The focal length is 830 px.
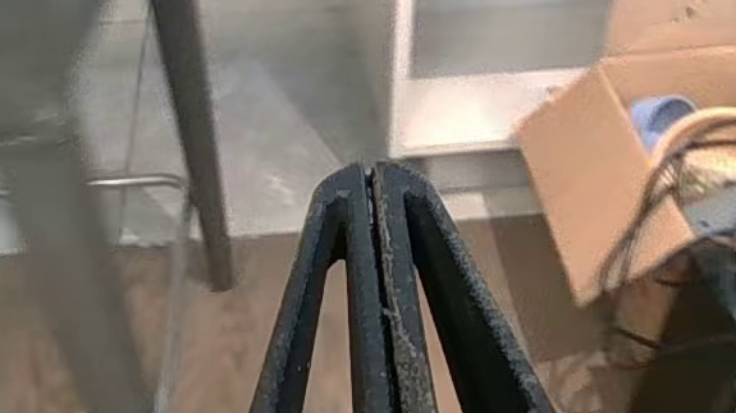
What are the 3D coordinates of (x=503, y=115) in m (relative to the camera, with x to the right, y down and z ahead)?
(0.165, -0.112, 1.038)

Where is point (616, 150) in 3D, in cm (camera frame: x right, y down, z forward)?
(24.9, -5.7, 85.3)

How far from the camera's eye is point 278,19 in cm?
144.8

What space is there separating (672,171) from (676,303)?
0.128 metres

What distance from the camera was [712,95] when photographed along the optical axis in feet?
3.287

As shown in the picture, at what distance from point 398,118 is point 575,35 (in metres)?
0.387

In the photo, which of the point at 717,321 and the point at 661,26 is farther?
the point at 661,26

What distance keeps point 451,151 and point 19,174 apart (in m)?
0.698

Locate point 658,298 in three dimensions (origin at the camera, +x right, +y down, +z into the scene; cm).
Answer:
(26.5, 8.5, 77.6)

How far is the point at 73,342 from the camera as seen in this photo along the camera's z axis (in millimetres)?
432

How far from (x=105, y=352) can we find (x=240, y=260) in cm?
57.6

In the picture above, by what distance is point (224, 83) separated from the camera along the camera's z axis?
1.300m

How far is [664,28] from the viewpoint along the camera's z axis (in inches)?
36.96

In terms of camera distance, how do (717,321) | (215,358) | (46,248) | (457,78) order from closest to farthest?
(46,248), (717,321), (215,358), (457,78)

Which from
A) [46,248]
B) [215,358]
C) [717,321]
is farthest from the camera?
[215,358]

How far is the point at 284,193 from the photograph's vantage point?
1.104m

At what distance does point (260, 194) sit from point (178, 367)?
11.64 inches

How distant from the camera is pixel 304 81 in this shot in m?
1.305

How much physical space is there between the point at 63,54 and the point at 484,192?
824 mm

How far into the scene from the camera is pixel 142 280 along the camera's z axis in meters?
0.988

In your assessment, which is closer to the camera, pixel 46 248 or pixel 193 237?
pixel 46 248

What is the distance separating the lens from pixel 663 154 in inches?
34.25
